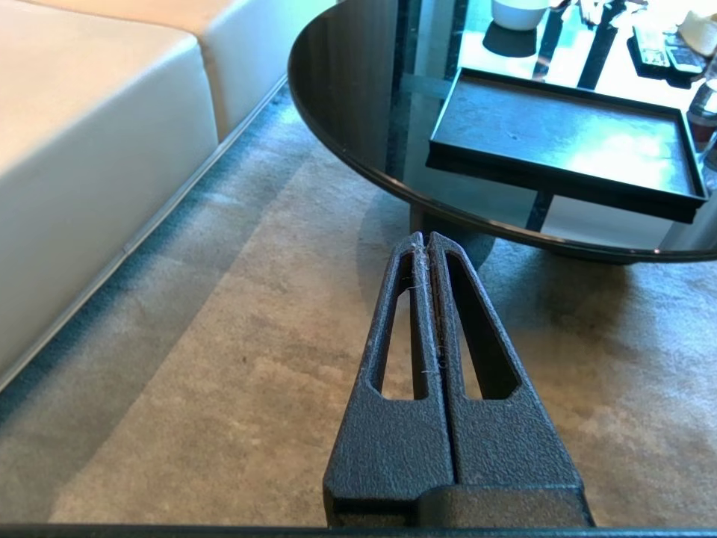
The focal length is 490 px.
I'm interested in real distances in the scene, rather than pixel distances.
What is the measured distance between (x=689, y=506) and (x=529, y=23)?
927mm

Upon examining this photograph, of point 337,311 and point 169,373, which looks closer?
point 169,373

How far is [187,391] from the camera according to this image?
0.899m

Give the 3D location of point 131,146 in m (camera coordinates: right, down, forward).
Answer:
(-0.394, -0.214, 0.876)

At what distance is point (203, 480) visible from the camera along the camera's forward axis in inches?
31.04

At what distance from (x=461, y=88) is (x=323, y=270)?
49.6 centimetres

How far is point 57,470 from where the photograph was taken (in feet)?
2.633

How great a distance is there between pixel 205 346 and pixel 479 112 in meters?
0.656

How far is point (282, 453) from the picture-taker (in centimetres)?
81.8

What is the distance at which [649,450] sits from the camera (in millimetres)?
819

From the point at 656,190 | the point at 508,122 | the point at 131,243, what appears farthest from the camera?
the point at 131,243

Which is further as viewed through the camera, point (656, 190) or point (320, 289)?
point (320, 289)

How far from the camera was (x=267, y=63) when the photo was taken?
1.280 metres

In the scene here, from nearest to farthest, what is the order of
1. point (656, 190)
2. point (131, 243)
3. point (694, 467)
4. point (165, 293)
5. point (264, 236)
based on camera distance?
point (656, 190) < point (694, 467) < point (131, 243) < point (165, 293) < point (264, 236)

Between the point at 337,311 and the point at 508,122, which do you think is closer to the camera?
the point at 508,122

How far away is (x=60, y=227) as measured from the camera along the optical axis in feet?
2.522

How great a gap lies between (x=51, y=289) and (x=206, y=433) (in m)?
0.338

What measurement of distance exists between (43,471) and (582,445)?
89.3 cm

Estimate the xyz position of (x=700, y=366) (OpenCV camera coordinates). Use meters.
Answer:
(0.686, 0.195, 0.937)

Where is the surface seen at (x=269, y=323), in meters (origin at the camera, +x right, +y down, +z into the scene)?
(-0.180, 0.112, 1.000)

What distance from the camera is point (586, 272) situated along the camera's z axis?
3.593ft

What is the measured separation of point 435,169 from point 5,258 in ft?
1.959

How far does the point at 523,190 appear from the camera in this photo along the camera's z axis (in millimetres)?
615
